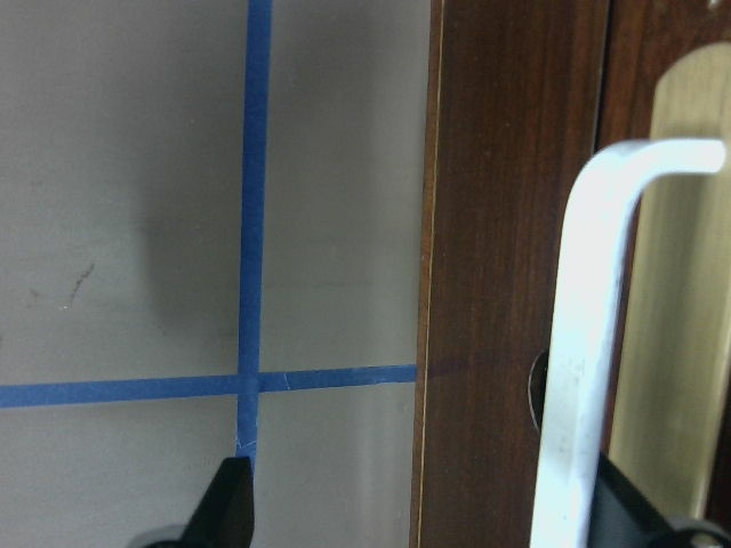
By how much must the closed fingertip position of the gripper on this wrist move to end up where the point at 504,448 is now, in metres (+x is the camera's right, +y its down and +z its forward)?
(0.043, 0.012, 0.055)

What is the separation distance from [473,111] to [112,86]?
0.146m

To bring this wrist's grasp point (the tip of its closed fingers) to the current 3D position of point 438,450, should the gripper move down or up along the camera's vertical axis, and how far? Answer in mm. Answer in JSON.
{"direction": "down", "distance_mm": 31}

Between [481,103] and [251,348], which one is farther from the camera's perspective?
[251,348]

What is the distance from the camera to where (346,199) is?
0.833ft

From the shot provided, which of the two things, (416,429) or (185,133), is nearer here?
(185,133)

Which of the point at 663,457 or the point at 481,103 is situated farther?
the point at 481,103

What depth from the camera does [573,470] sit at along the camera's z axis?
0.124 meters

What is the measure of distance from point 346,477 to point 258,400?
0.226 feet

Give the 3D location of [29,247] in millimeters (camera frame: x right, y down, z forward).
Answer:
(-137, -12, 213)

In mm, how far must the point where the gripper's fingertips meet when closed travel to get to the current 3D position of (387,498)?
153

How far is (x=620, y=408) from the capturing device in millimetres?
146

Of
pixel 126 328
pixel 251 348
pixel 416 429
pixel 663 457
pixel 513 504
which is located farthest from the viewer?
pixel 416 429

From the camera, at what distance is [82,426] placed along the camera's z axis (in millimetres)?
234

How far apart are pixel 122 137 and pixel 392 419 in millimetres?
190

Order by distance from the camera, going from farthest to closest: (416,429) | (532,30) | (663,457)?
(416,429) > (532,30) > (663,457)

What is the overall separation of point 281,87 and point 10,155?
11.1 cm

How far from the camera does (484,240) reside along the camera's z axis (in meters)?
0.218

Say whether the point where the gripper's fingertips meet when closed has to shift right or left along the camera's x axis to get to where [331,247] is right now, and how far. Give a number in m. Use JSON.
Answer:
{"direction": "left", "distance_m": 0.030}

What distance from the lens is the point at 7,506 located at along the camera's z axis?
9.06 inches

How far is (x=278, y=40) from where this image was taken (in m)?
0.229

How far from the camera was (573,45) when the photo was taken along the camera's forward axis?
165mm

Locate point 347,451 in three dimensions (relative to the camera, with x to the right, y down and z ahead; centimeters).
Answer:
(-1.1, 9.4, 28.3)

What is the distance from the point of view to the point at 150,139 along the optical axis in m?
0.220

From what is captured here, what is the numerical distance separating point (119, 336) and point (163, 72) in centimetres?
11.4

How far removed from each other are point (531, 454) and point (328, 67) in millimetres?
184

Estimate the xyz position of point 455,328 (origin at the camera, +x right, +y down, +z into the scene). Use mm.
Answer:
(40, 24, 246)
